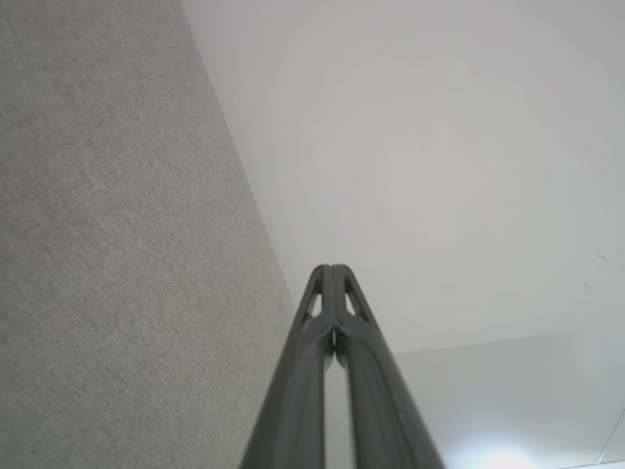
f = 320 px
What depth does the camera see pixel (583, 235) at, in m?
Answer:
about 0.572m
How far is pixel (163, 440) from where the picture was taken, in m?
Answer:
about 0.208m
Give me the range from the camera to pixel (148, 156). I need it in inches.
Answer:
about 9.2in
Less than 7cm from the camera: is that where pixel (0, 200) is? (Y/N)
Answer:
N
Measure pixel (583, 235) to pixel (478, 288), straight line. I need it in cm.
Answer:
about 22.5cm
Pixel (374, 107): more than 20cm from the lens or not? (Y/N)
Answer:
Y
